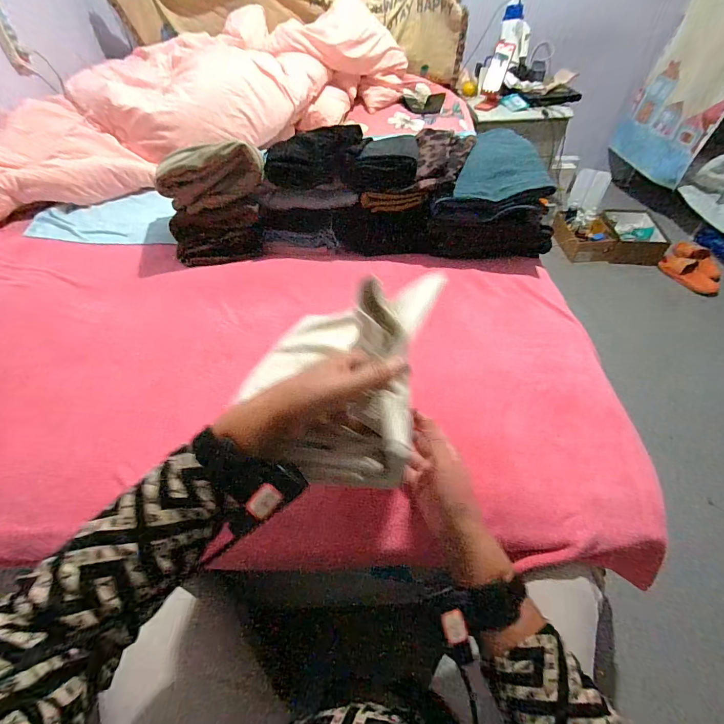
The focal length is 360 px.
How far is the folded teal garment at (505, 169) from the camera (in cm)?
80.8
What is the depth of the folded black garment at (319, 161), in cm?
84.9
